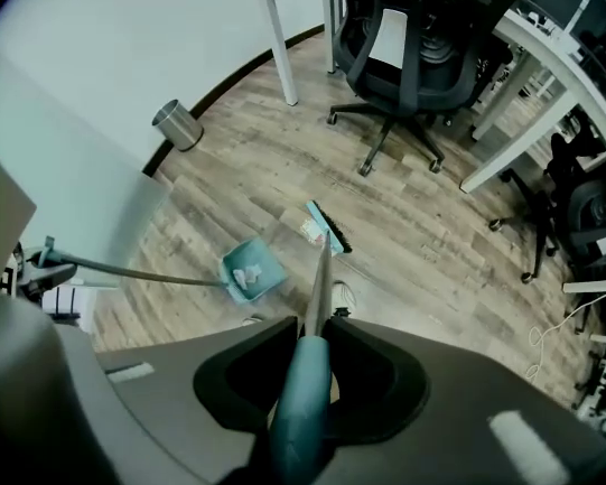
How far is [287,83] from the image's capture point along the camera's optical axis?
743 millimetres

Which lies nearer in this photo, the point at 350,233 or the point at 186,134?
the point at 350,233

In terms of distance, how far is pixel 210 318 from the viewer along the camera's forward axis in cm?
75.1

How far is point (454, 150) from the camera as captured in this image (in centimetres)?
68.8

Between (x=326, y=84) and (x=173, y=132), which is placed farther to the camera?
(x=326, y=84)

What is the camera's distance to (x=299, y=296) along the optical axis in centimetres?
70.1

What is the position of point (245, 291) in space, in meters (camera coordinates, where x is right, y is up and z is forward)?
(-0.253, -0.218, 0.718)

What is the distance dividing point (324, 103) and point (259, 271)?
1.069 m

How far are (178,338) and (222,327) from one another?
33.3 centimetres

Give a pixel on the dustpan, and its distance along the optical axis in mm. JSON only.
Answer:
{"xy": [253, 267], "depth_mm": 750}

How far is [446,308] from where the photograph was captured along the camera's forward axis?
57.8 cm

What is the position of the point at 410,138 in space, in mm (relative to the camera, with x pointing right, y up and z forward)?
(600, 588, 745)

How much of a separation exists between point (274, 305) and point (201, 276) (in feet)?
1.386

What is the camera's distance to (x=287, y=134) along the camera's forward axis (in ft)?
2.832

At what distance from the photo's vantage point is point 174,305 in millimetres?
800

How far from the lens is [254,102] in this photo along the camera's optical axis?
0.974 m

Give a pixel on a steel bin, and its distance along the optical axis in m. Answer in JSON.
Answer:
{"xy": [180, 123], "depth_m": 0.819}

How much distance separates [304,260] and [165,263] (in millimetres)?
835

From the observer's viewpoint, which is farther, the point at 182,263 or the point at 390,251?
the point at 182,263
